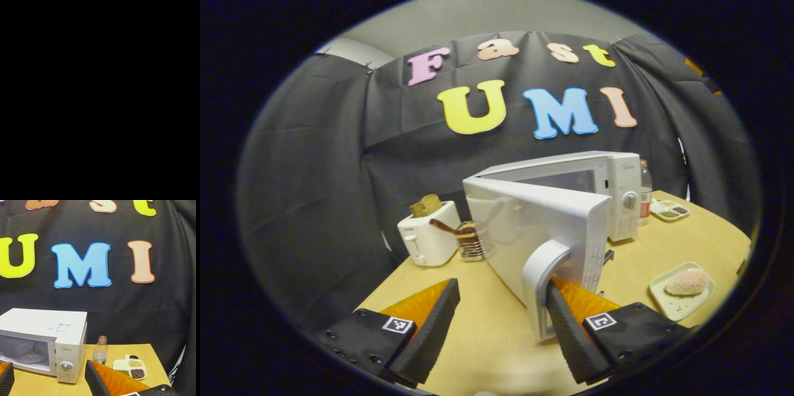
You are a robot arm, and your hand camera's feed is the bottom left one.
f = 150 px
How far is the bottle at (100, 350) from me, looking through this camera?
I'd estimate 52.0 centimeters.
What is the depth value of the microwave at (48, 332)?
Roughly 47.5 centimeters from the viewpoint.
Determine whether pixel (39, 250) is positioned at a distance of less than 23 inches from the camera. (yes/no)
No.
